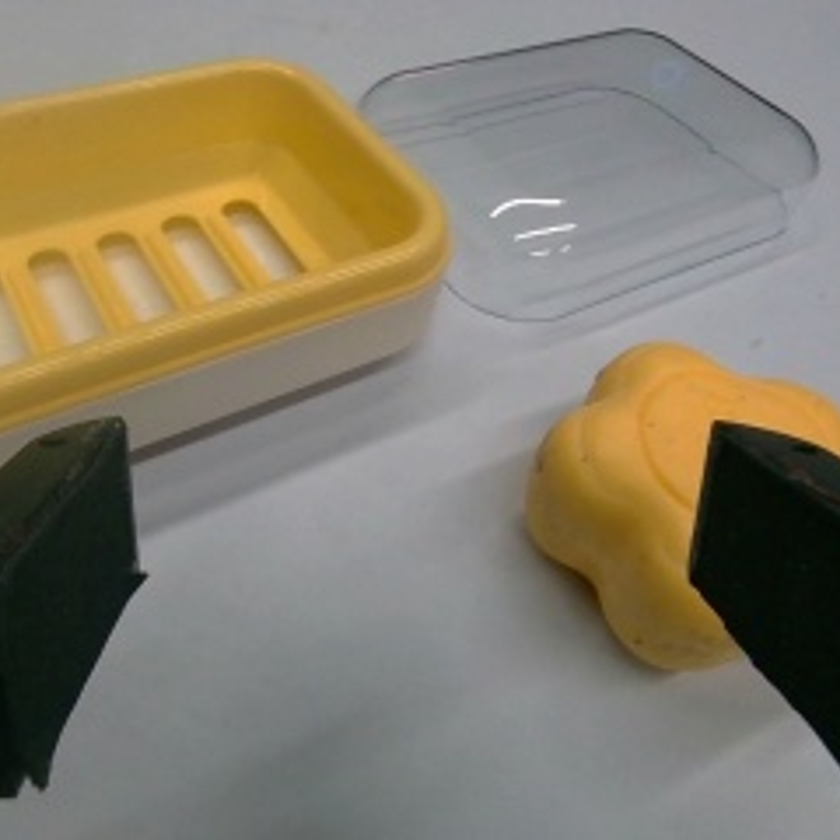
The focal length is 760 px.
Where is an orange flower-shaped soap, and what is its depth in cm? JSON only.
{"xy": [621, 460], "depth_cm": 13.4}
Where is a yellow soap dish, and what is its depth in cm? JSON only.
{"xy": [141, 250], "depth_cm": 19.2}
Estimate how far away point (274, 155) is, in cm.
21.1
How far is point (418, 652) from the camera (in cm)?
14.2
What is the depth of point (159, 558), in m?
0.150
